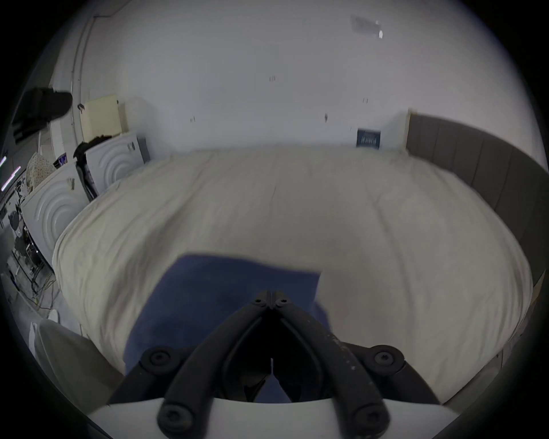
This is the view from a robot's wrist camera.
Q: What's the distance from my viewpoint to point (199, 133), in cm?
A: I'd say 106.7 centimeters.
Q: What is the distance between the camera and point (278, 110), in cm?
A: Approximately 92.0 centimeters.
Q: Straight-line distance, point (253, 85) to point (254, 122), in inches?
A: Around 10.6 inches, point to point.
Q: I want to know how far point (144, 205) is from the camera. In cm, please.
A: The camera is 39.8 centimeters from point (144, 205).
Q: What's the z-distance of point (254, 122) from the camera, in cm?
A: Looks like 98.5 centimeters.
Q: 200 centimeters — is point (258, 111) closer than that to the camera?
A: yes
